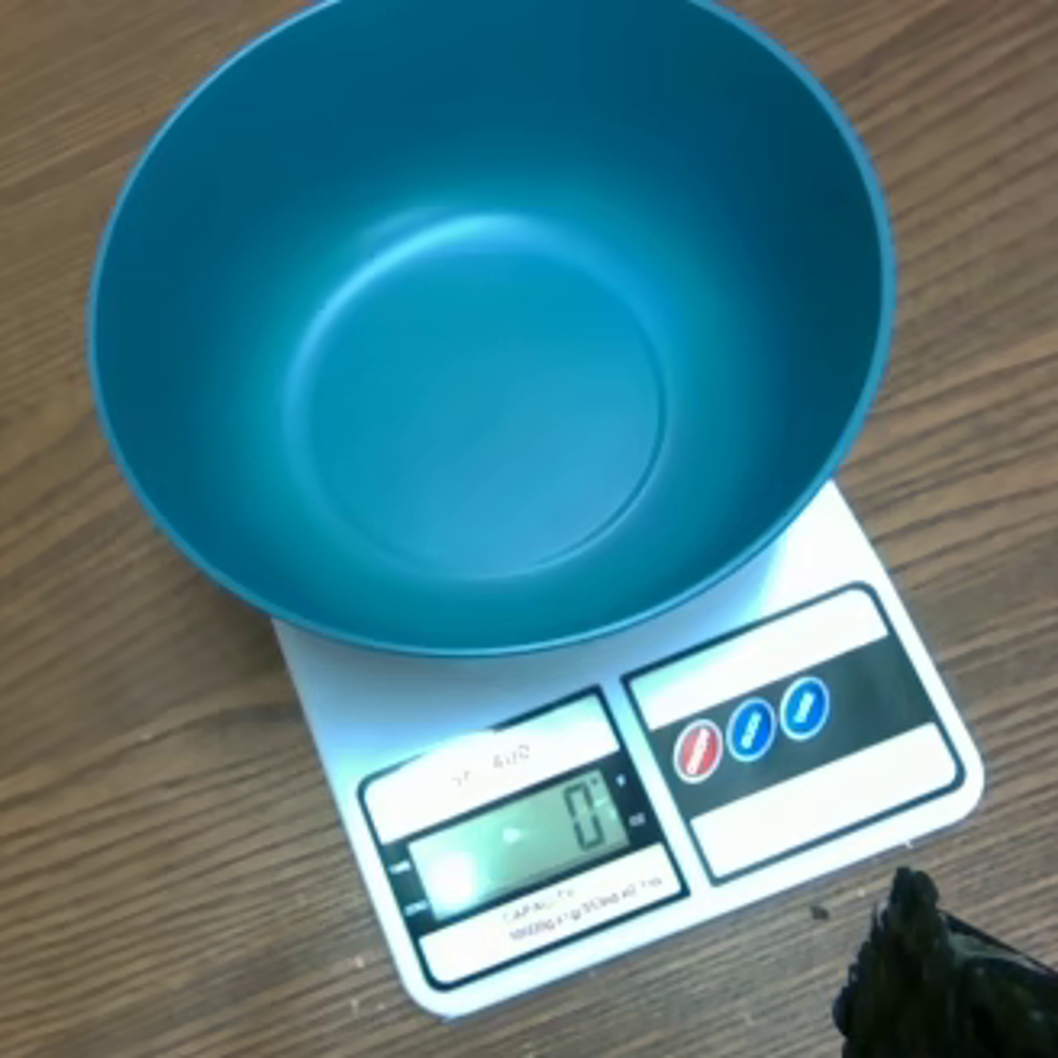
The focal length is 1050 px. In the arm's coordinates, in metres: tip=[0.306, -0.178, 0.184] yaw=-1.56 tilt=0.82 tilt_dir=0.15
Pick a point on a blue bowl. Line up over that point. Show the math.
Blue bowl: pixel (498, 269)
Going straight down, the gripper lands at: (472, 966)
Gap right in the picture ≈ 0.012 m
Gap up in the picture ≈ 0.181 m
Picture right, in the arm's axes = (cos(yaw), sin(yaw)) = (cos(-1.56), sin(-1.56)) = (0.011, -1.000)
Picture up, in the arm's axes = (-sin(yaw), cos(yaw)) = (1.000, 0.011)
Move = gap right * picture right + gap up * picture up = 0.012 * (0.011, -1.000) + 0.181 * (1.000, 0.011) = (0.181, -0.010) m
Goal = tip + move = (0.306, -0.178) + (0.181, -0.010) = (0.487, -0.188) m
Distance to move = sqrt(0.181^2 + (-0.010)^2) = 0.181 m
Lined up before the move (within 0.02 m)? 0.181 >= 0.02, so no
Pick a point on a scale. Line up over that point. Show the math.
Scale: pixel (601, 788)
Going straight down, the gripper lands at: (472, 966)
Gap right in the picture ≈ 0.033 m
Gap up in the picture ≈ 0.042 m
Picture right, in the arm's axes = (cos(yaw), sin(yaw)) = (cos(-1.56), sin(-1.56)) = (0.011, -1.000)
Picture up, in the arm's axes = (-sin(yaw), cos(yaw)) = (1.000, 0.011)
Move = gap right * picture right + gap up * picture up = 0.033 * (0.011, -1.000) + 0.042 * (1.000, 0.011) = (0.042, -0.033) m
Goal = tip + move = (0.306, -0.178) + (0.042, -0.033) = (0.348, -0.211) m
Distance to move = sqrt(0.042^2 + (-0.033)^2) = 0.053 m
Lined up before the move (within 0.02 m)? 0.053 >= 0.02, so no
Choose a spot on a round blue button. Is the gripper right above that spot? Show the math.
Round blue button: pixel (749, 730)
Going straight down, the gripper lands at: (472, 966)
Gap right in the picture ≈ 0.071 m
Gap up in the picture ≈ 0.056 m
Picture right, in the arm's axes = (cos(yaw), sin(yaw)) = (cos(-1.56), sin(-1.56)) = (0.011, -1.000)
Picture up, in the arm's axes = (-sin(yaw), cos(yaw)) = (1.000, 0.011)
Move = gap right * picture right + gap up * picture up = 0.071 * (0.011, -1.000) + 0.056 * (1.000, 0.011) = (0.057, -0.070) m
Goal = tip + move = (0.306, -0.178) + (0.057, -0.070) = (0.363, -0.248) m
Distance to move = sqrt(0.057^2 + (-0.070)^2) = 0.090 m
Lined up (within 0.02 m)? 0.090 >= 0.02, so no
